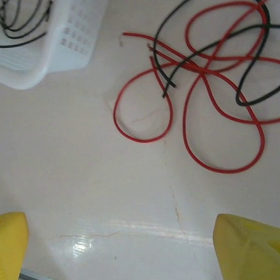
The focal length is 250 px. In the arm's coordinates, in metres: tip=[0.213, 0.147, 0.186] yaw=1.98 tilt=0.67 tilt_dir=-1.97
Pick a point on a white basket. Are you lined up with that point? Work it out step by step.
White basket: pixel (69, 48)
Where the gripper would land if it went straight down: (203, 170)
Gap right in the picture ≈ -0.109 m
Gap up in the picture ≈ 0.116 m
Picture right, in the arm's axes = (cos(yaw), sin(yaw)) = (cos(1.98), sin(1.98)) = (-0.398, 0.917)
Picture up, in the arm's axes = (-sin(yaw), cos(yaw)) = (-0.917, -0.398)
Move = gap right * picture right + gap up * picture up = -0.109 * (-0.398, 0.917) + 0.116 * (-0.917, -0.398) = (-0.063, -0.146) m
New position = tip + move = (0.213, 0.147) + (-0.063, -0.146) = (0.150, 0.001) m
Length of the move = sqrt((-0.063)^2 + (-0.146)^2) = 0.159 m
Lined up (within 0.02 m)? 0.159 >= 0.02, so no
